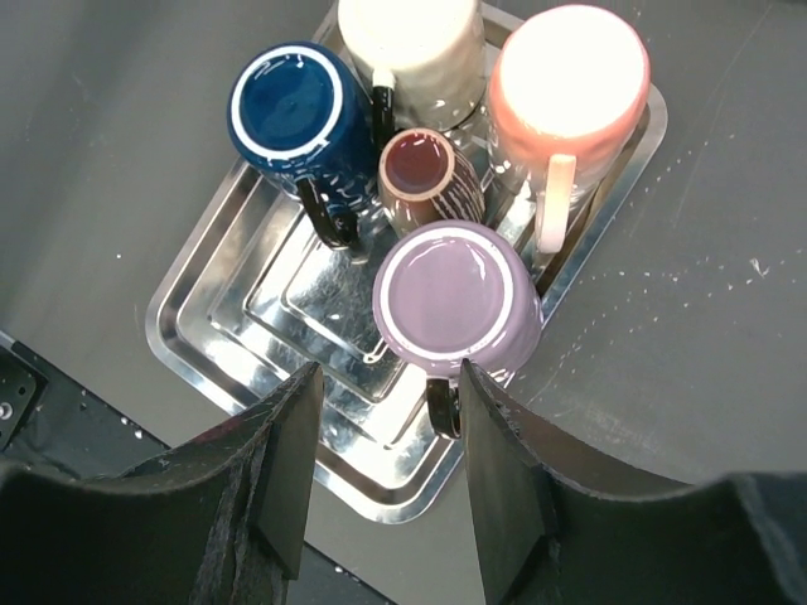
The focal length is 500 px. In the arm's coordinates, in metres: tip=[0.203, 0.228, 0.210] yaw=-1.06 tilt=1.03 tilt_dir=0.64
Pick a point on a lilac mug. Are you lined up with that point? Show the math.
Lilac mug: pixel (455, 296)
Spot straight below the gripper: (435, 376)
Error right in the image ≈ 0.011 m
Error up in the image ≈ 0.042 m
Image right, in the arm's axes = (cos(yaw), sin(yaw)) = (cos(-1.06), sin(-1.06)) = (0.489, -0.872)
Image up, in the arm's axes = (-sin(yaw), cos(yaw)) = (0.872, 0.489)
Move = error right × image right + error up × image up = 0.011 × (0.489, -0.872) + 0.042 × (0.872, 0.489) = (0.042, 0.011) m
Target = tip + move = (0.203, 0.228) + (0.042, 0.011) = (0.245, 0.239) m
Length of the move = √(0.042² + 0.011²) = 0.043 m
Lined up (within 0.02 m)? 0.043 ≥ 0.02, so no
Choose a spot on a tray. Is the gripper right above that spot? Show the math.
Tray: pixel (254, 301)
Spot straight below the gripper: (435, 376)
Error right in the image ≈ -0.148 m
Error up in the image ≈ 0.057 m
Image right, in the arm's axes = (cos(yaw), sin(yaw)) = (cos(-1.06), sin(-1.06)) = (0.489, -0.872)
Image up, in the arm's axes = (-sin(yaw), cos(yaw)) = (0.872, 0.489)
Move = error right × image right + error up × image up = -0.148 × (0.489, -0.872) + 0.057 × (0.872, 0.489) = (-0.023, 0.157) m
Target = tip + move = (0.203, 0.228) + (-0.023, 0.157) = (0.180, 0.385) m
Length of the move = √((-0.023)² + 0.157²) = 0.159 m
Lined up (within 0.02 m)? 0.159 ≥ 0.02, so no
